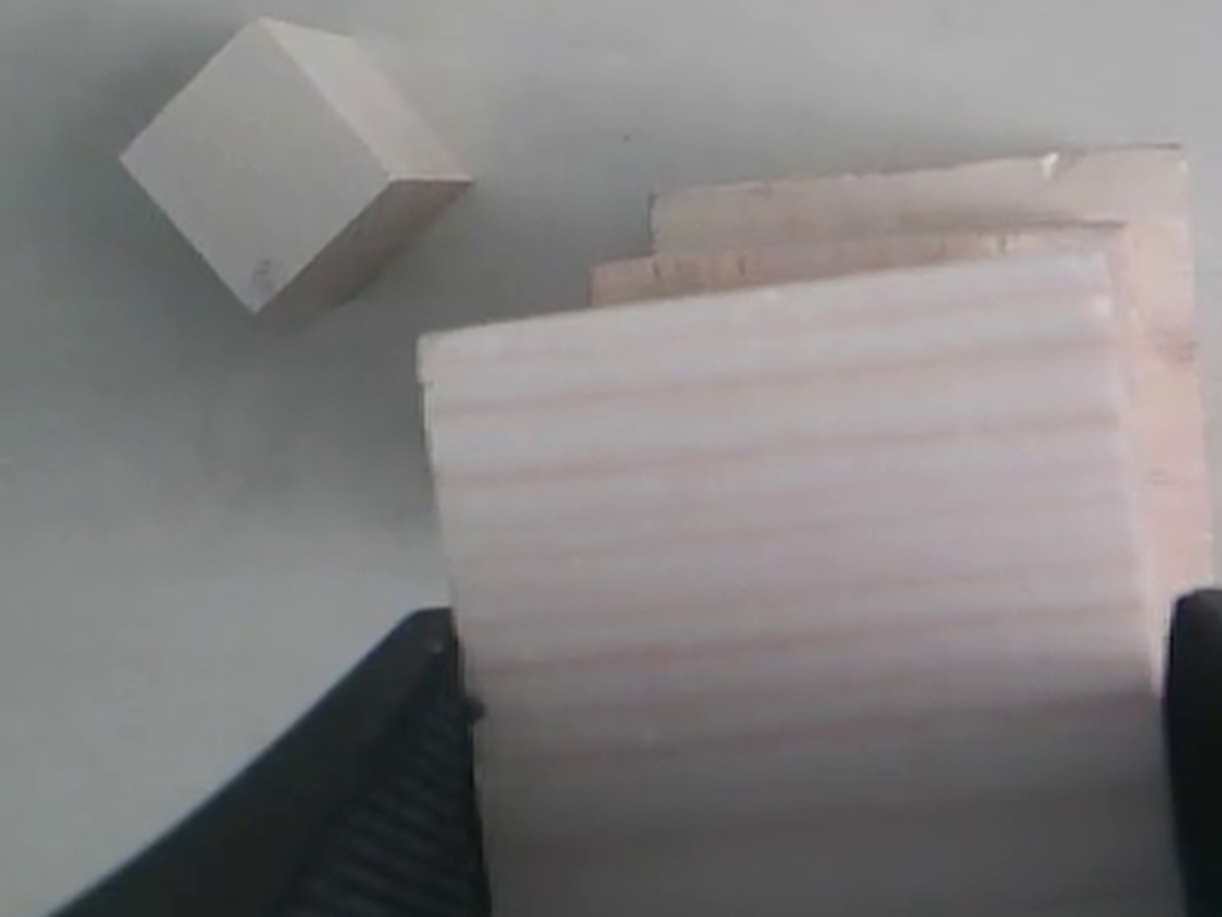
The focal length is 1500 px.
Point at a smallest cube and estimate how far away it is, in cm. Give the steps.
Pixel: (288, 163)
Opposite edges: (208, 68), (380, 263)
Size in the image = sqrt((380 - 208)^2 + (263 - 68)^2) = 260 px
Physical size: about 5.0 cm
Distance = focal length * physical size / size in the image = 1500 * 5.0 / 260 = 28.8 cm
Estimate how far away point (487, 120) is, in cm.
31.6
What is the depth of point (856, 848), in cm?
10.8
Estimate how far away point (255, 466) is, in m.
0.330
